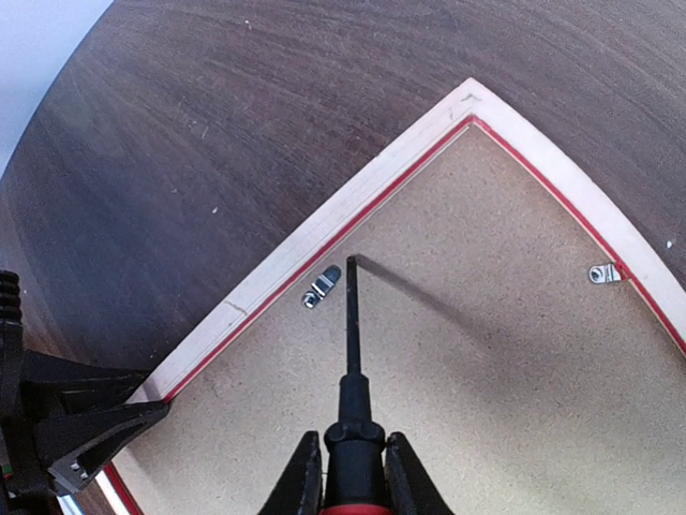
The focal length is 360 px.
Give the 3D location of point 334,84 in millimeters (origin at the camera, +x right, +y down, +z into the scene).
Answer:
(-8, -100, 197)

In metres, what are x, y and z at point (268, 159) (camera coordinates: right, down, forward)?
(-0.045, -0.054, 0.199)

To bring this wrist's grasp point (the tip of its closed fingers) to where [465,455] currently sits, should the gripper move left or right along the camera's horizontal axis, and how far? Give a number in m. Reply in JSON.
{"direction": "right", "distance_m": 0.049}

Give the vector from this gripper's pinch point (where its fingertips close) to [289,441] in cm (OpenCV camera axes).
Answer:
(-3.0, 3.4, 6.5)

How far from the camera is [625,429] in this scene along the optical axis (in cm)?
11.8

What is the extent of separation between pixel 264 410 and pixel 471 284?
0.113 metres

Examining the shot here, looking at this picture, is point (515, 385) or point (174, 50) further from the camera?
point (174, 50)

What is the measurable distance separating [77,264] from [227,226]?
0.493ft

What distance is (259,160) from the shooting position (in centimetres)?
20.0

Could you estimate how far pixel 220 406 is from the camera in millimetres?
169

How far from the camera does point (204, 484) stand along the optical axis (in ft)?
0.539

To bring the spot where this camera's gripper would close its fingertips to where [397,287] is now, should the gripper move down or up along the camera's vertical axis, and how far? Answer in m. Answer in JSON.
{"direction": "up", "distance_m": 0.041}

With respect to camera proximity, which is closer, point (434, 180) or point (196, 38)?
point (434, 180)

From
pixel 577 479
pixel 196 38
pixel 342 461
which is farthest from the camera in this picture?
pixel 196 38

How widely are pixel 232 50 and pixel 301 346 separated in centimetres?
20.9

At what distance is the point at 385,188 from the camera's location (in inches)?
6.35

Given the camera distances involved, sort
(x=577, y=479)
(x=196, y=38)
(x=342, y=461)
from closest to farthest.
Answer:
(x=342, y=461), (x=577, y=479), (x=196, y=38)

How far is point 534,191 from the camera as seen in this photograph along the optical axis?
149mm

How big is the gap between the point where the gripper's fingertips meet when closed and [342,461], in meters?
0.019

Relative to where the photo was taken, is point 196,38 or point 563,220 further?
point 196,38

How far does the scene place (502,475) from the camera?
5.12 inches

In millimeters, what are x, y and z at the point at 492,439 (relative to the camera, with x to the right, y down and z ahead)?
(62, 79, 135)

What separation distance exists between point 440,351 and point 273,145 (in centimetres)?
14.2

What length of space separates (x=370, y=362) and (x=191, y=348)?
0.304 ft

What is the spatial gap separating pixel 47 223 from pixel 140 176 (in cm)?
13.5

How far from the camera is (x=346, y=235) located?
16.8 cm

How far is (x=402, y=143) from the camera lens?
162mm
